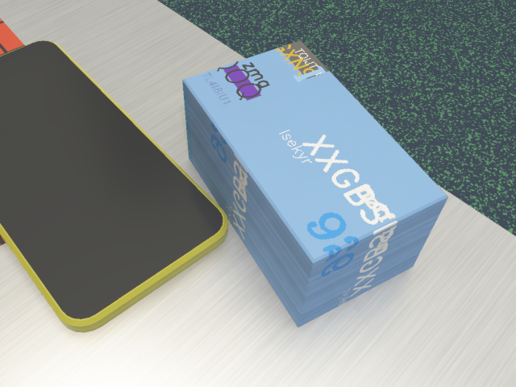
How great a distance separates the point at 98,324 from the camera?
0.199 meters

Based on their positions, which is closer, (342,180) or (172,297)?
(342,180)

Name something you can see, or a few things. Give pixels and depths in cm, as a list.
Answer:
- phone [91, 193]: 22.8 cm

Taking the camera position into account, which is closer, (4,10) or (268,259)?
(268,259)

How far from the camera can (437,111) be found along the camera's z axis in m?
1.257

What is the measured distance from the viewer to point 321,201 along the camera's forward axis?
18.2 cm

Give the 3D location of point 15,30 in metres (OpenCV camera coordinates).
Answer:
(-0.129, -0.087, 0.302)

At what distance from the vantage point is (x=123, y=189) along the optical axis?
23.0 centimetres

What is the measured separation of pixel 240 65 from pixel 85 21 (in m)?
0.132

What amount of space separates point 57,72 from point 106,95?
0.096 ft

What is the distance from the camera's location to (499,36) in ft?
4.702

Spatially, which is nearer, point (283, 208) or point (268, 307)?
point (283, 208)

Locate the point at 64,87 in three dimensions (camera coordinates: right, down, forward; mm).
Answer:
(-90, -49, 264)

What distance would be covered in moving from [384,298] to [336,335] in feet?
0.081

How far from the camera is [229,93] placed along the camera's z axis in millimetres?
212

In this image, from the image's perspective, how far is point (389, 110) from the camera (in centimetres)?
125.2

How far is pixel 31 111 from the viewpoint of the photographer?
0.254 meters

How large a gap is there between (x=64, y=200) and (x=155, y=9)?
14.3 cm
